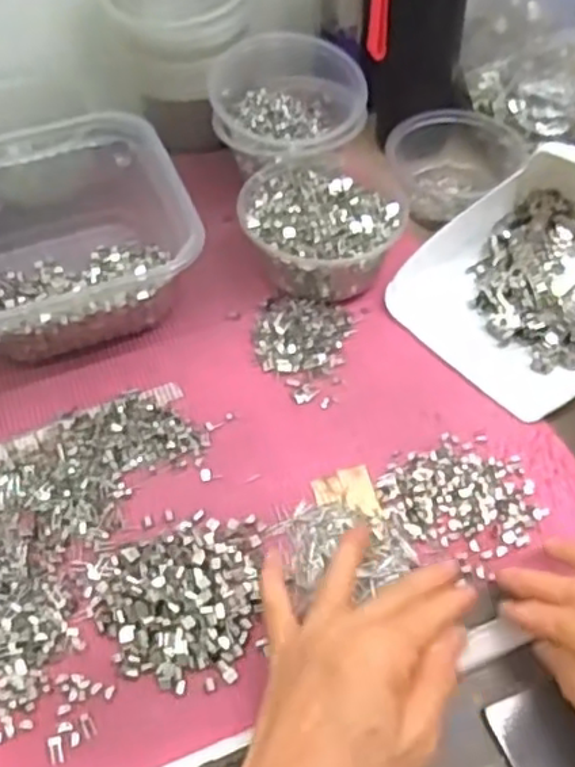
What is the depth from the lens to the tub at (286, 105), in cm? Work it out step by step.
Edge pixels: (208, 100), (367, 100)
Real size across the line of sight ~ 12.2 cm
Size in the image = 367 - 208 = 159 px
Focal length ~ 770 px
Distance from the camera = focal length * real size / size in the image = 770 * 12.2 / 159 = 59.1 cm
